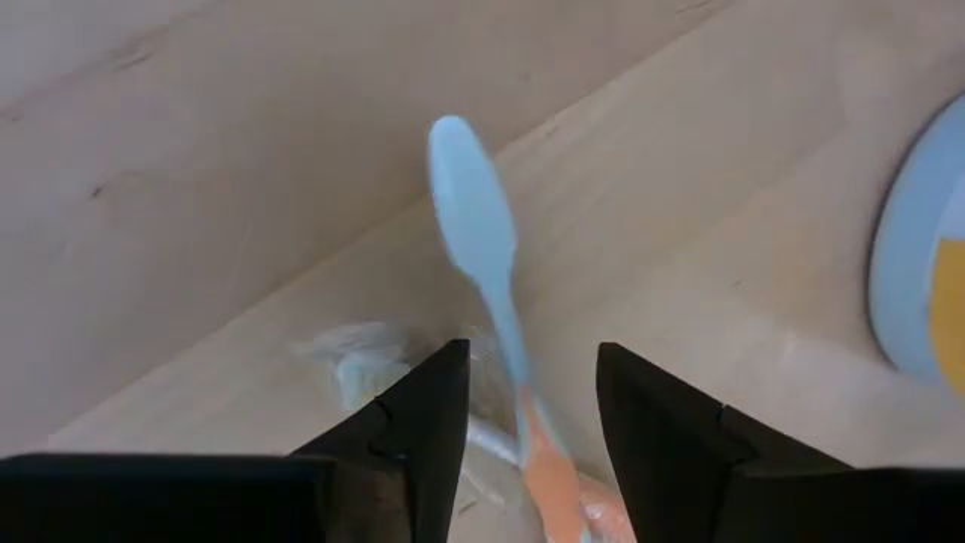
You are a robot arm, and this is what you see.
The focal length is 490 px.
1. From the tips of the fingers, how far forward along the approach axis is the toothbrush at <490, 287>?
0.007 meters
